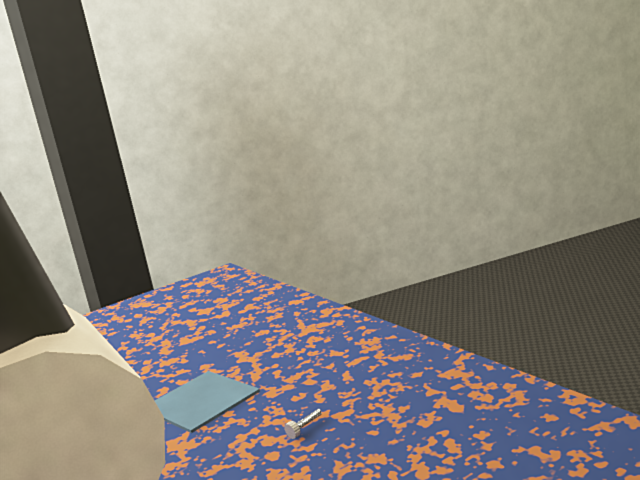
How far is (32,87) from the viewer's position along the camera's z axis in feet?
6.095

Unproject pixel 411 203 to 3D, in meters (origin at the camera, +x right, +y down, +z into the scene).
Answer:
(0.405, -0.162, 3.220)

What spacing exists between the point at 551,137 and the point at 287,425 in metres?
3.126

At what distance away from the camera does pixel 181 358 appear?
69.5 centimetres

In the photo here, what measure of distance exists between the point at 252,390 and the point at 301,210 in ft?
8.103

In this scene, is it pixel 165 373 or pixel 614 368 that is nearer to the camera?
pixel 165 373

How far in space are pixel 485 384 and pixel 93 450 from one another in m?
0.336

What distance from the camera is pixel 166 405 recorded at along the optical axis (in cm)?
60.2

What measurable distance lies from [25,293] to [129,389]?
0.058m

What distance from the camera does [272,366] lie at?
64.5 centimetres

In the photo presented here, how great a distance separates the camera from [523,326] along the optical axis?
2.703m

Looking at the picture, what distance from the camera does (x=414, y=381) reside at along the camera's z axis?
0.575 meters

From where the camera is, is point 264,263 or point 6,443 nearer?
point 6,443

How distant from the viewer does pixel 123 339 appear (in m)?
0.768

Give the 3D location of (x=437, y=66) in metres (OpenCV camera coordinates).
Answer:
(0.504, -0.744, 3.119)

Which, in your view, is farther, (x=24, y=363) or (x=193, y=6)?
(x=193, y=6)

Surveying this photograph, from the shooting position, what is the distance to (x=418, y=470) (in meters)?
0.464

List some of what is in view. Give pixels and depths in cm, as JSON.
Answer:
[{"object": "bolt", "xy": [295, 427], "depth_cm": 52.1}]
